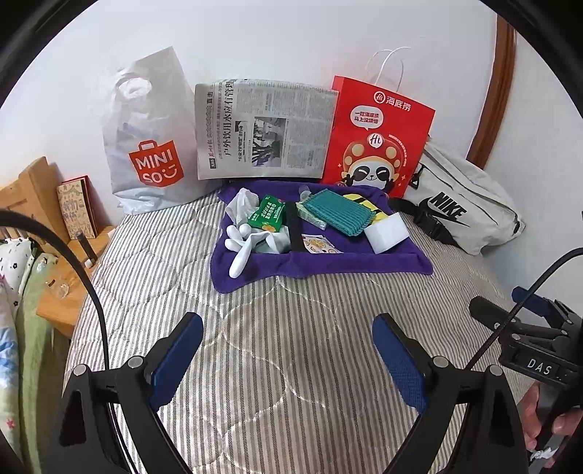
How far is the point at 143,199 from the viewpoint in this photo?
377mm

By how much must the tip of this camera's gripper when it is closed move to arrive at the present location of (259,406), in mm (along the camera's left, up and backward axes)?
(32, -135, -75)

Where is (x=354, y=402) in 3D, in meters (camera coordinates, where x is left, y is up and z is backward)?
(-0.079, -0.178, -0.215)

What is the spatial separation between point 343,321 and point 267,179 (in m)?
0.319

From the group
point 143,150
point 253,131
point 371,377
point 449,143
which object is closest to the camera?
point 371,377

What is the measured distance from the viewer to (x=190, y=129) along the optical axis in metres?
0.311

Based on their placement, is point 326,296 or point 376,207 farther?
point 376,207

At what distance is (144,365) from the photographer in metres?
0.065

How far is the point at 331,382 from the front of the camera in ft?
0.760

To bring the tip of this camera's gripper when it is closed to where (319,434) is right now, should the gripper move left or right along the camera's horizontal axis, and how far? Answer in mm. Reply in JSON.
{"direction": "right", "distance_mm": 35}

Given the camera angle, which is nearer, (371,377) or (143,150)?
(371,377)

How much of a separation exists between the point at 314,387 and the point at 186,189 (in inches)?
15.84

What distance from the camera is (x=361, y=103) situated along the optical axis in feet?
1.156

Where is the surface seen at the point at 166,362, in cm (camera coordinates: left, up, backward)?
(4.7, -4.2, -7.0)

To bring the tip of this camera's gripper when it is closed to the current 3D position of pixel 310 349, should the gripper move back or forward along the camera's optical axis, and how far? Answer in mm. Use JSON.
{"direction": "forward", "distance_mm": 131}

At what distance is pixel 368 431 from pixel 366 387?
59 mm

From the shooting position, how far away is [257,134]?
1.272 ft

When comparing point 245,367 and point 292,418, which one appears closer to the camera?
point 292,418

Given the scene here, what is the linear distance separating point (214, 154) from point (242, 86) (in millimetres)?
142

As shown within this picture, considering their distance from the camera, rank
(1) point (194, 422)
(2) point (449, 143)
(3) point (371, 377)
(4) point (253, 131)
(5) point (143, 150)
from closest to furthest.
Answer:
(1) point (194, 422), (3) point (371, 377), (5) point (143, 150), (4) point (253, 131), (2) point (449, 143)

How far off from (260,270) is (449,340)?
33.0 centimetres

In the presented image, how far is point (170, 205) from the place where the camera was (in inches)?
16.18

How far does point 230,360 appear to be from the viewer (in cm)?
24.0

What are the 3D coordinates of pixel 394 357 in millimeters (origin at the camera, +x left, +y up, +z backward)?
(-48, -47, -85)

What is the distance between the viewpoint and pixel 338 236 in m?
0.405

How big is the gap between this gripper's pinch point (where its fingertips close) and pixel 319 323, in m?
0.175

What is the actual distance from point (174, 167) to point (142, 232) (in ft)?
0.452
